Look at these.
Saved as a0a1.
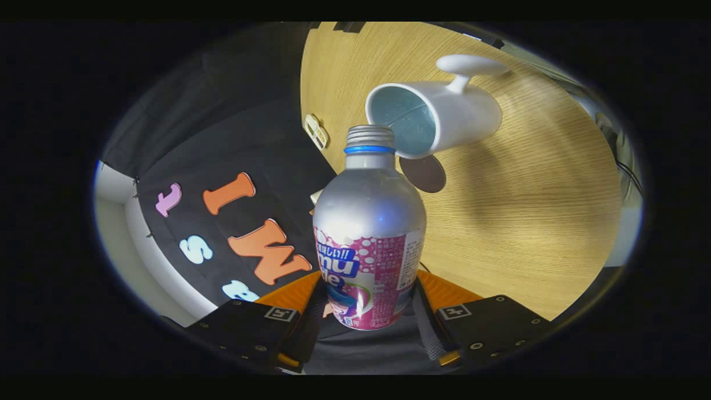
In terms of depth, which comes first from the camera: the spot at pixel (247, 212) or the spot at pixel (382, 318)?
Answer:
spot at pixel (382, 318)
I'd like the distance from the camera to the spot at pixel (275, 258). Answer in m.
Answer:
0.680
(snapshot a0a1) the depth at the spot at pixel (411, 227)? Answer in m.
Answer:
0.093
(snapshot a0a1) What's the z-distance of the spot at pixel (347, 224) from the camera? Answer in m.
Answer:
0.089
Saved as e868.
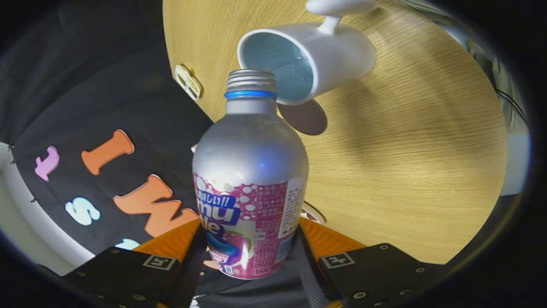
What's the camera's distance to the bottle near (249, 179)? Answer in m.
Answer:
0.087
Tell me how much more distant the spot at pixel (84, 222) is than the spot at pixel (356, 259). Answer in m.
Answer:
0.378
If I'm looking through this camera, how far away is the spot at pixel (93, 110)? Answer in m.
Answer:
0.469
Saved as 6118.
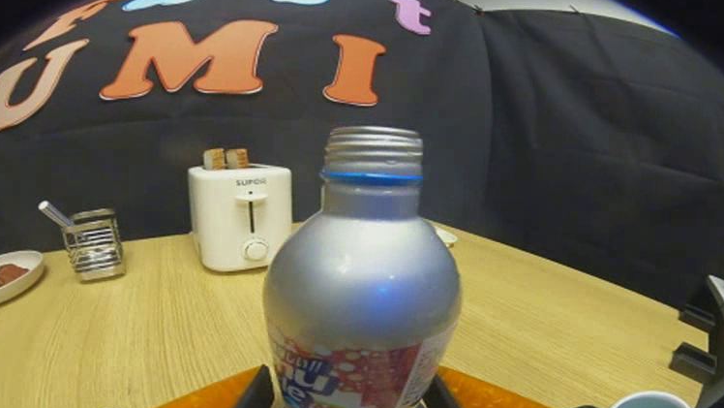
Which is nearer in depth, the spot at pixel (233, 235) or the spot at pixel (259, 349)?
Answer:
spot at pixel (259, 349)
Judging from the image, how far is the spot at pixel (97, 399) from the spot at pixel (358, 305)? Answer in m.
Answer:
0.194
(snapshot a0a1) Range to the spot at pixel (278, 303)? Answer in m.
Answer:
0.086
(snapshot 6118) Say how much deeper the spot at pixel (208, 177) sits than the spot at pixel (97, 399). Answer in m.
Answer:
0.212
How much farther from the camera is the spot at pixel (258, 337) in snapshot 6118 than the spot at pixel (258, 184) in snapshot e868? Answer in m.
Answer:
0.122
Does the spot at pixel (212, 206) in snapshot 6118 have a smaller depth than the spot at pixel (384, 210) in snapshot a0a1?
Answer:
no
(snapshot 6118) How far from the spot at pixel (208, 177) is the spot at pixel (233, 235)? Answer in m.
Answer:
0.079
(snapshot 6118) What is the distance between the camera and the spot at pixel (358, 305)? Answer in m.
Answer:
0.078
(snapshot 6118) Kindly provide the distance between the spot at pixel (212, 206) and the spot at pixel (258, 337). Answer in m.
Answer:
0.181
